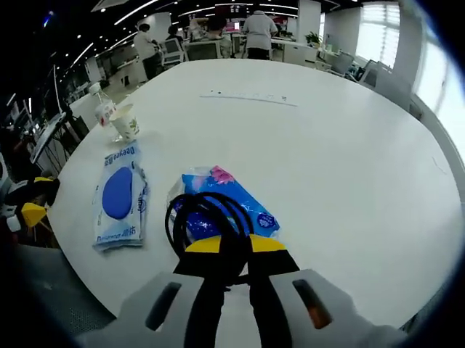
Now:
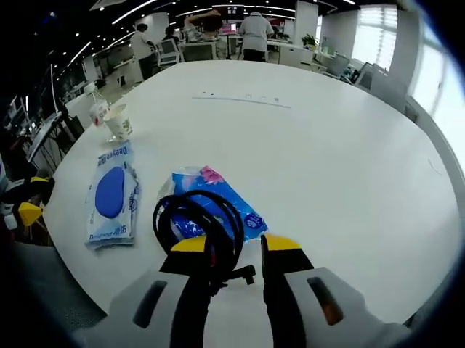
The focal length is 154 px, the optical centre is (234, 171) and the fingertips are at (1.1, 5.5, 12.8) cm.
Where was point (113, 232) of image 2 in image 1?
[122, 233]
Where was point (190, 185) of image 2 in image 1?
[201, 185]
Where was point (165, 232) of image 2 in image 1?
[178, 233]
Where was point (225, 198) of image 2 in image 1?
[235, 199]
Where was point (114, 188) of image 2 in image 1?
[122, 189]
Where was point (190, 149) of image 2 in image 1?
[199, 149]
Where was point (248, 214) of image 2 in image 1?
[260, 214]
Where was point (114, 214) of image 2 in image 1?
[122, 216]
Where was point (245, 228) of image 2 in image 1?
[257, 228]
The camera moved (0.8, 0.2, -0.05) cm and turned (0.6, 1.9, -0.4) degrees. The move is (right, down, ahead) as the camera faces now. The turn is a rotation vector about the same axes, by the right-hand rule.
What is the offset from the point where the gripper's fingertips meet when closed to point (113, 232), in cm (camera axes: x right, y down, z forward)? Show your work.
Same point in image 1: (122, 233)
Lens distortion: too large to triangulate
Depth: about 16.6 cm
Right of the camera: about -18.3 cm
Down from the camera: about 9.2 cm
Offset = (right, down, depth) - fingertips = (-18.3, 9.2, 16.6) - (1.1, 5.5, 12.8) = (-19.4, 3.7, 3.8) cm
Between the fingers? no
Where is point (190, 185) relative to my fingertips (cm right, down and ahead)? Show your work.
Same point in image 1: (201, 185)
Lens distortion: small
Corrected for the turn = (201, 185) rotated by (-0.6, -1.9, 0.4) degrees = (195, 186)
Disparity in x = 195 - 190 = 5 px, too small to triangulate
Depth: about 20.0 cm
Right of the camera: about -5.9 cm
Down from the camera: about 1.8 cm
Offset = (right, down, depth) - fingertips = (-5.9, 1.8, 20.0) - (1.1, 5.5, 12.8) = (-7.0, -3.7, 7.2) cm
Between the fingers? no
